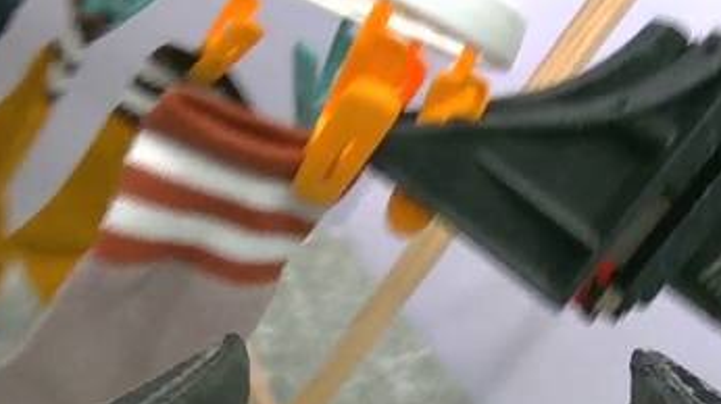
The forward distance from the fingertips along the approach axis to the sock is 77 mm.
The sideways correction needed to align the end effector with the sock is 98 mm to the left.
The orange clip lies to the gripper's left.
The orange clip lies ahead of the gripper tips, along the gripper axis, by 94 mm.
